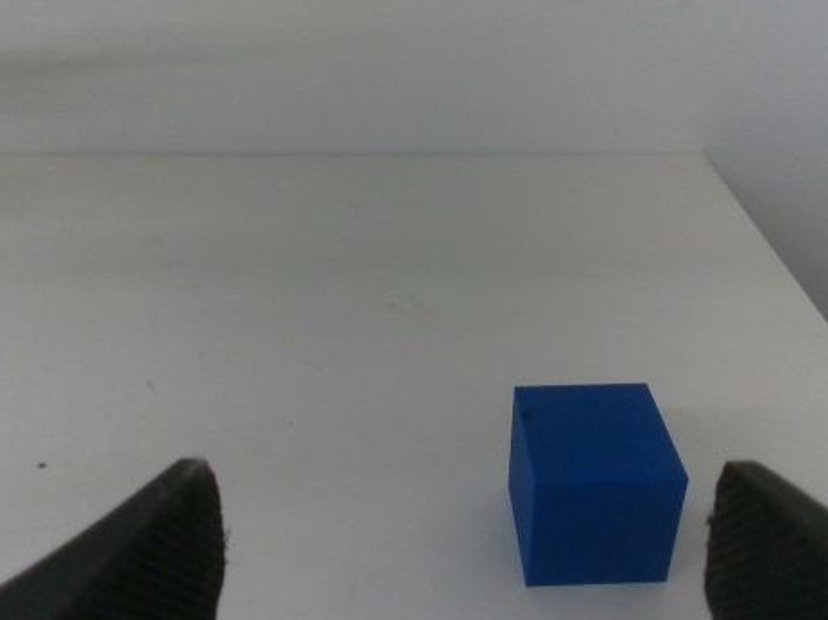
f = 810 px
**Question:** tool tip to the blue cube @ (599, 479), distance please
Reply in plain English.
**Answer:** Distance from the claw tips to the blue cube @ (599, 479) is estimated at 14.8 cm.

